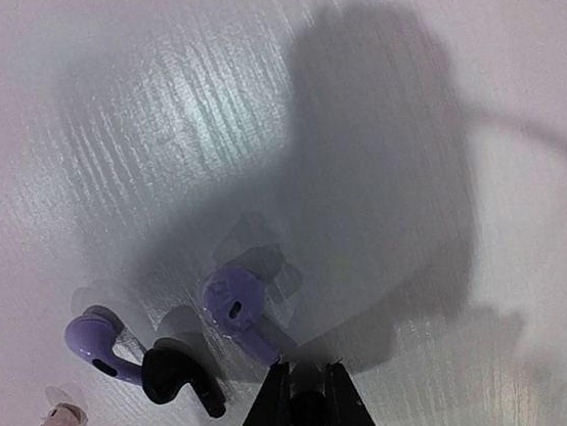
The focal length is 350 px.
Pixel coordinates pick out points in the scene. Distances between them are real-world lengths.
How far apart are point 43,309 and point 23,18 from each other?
0.291ft

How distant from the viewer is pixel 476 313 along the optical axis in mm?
94

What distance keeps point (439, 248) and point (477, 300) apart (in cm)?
2.5

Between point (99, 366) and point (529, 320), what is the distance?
137 mm

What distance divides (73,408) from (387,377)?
12.0 centimetres

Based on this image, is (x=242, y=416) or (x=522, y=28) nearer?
(x=522, y=28)

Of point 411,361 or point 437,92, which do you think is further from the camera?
point 411,361

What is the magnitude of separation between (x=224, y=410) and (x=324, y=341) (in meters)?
0.041

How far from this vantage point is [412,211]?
84 millimetres

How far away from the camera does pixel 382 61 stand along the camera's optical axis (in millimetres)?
73

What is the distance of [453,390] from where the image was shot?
10.5 cm

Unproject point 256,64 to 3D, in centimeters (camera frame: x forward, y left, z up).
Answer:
(7.4, 0.6, 3.3)

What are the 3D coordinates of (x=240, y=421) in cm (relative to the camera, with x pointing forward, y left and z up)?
(10.6, 1.6, -7.2)

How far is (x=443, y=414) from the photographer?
0.356ft

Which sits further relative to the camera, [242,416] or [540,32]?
[242,416]

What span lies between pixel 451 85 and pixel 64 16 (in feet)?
0.330

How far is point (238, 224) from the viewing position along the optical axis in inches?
3.34

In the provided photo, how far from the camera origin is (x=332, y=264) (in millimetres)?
88

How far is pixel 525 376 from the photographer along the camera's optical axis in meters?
0.105

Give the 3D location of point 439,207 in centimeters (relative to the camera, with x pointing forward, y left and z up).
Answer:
(8.4, -4.0, 0.1)

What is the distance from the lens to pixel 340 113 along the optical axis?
0.077m
